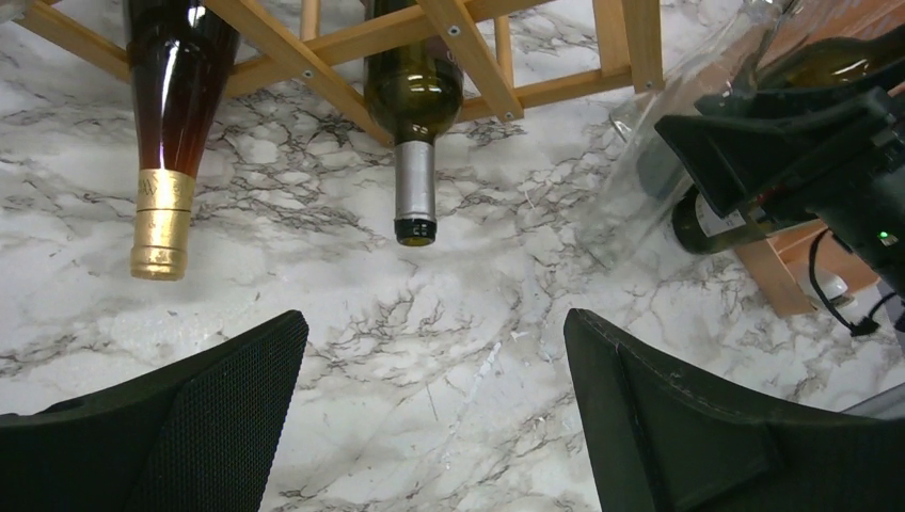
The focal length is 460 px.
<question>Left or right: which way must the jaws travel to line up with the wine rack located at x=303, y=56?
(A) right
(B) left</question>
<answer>B</answer>
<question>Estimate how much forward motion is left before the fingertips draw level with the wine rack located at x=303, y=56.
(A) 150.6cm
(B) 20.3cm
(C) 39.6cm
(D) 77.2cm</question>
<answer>B</answer>
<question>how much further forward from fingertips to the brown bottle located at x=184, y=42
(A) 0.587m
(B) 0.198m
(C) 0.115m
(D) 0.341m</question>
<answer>B</answer>
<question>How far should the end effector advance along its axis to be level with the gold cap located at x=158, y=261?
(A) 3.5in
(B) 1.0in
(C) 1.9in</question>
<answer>A</answer>
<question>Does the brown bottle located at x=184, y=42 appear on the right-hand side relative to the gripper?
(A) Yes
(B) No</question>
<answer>B</answer>
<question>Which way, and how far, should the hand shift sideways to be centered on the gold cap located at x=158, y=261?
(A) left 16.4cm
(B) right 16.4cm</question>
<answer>A</answer>
